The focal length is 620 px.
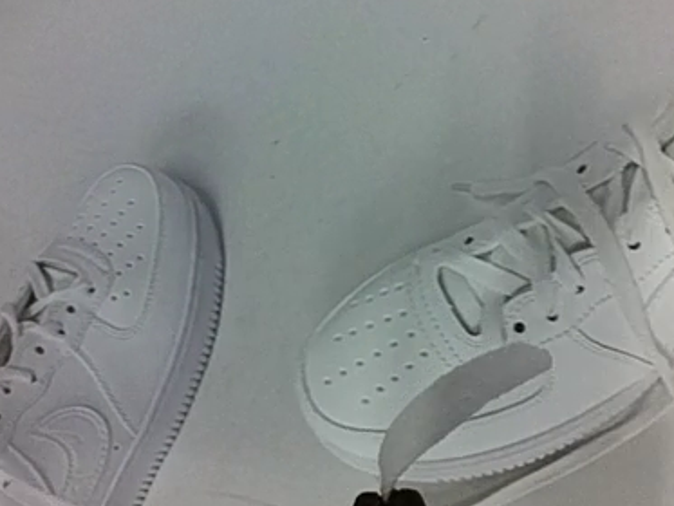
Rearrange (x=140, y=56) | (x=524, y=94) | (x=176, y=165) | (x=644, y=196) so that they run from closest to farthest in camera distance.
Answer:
(x=644, y=196)
(x=524, y=94)
(x=176, y=165)
(x=140, y=56)

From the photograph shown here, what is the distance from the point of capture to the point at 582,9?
1.145 feet

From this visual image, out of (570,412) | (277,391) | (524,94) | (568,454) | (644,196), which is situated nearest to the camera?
(644,196)

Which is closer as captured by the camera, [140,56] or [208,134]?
[208,134]

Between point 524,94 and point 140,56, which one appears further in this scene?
point 140,56

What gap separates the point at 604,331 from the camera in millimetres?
212

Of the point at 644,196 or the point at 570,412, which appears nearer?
the point at 644,196

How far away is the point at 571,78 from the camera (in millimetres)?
333

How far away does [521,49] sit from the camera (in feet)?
1.147

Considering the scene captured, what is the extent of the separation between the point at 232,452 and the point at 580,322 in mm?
187

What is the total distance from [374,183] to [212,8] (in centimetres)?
21.5

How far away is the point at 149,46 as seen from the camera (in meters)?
0.449

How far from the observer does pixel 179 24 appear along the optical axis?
0.450m

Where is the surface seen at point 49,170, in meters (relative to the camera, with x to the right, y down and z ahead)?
(-0.214, -0.057, 0.427)

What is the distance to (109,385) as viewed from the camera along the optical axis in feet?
0.919

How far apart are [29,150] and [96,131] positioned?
0.223ft

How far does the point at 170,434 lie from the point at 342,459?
0.100m

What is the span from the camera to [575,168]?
0.696 feet

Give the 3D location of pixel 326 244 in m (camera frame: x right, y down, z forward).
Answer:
(-0.006, -0.004, 0.337)

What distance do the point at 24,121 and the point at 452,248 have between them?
389mm

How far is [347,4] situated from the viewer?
405mm

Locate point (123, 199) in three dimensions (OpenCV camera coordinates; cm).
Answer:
(-11.4, -2.7, 31.8)

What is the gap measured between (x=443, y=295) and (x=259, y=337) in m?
0.128
